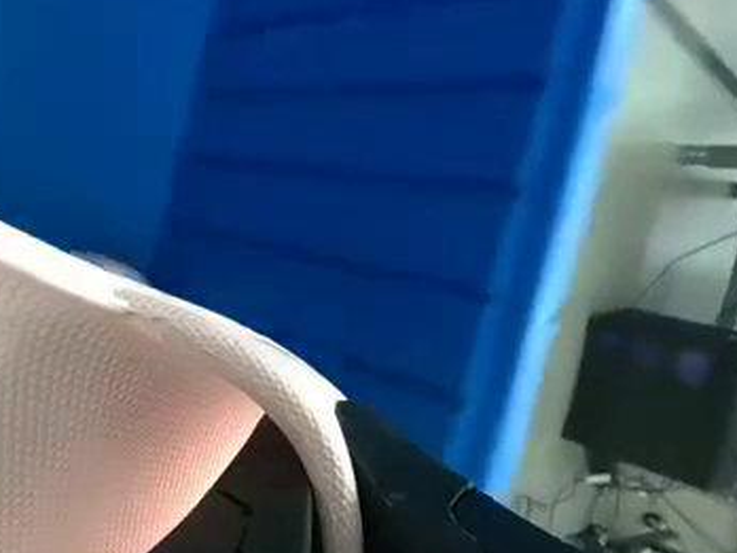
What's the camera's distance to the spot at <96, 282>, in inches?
3.8 in
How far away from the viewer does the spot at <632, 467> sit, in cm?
247.6 cm
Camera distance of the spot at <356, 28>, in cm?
25.6 cm
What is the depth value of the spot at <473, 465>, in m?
0.203 m
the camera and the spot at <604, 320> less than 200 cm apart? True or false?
False
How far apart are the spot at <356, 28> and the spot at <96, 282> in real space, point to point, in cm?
18.8 cm
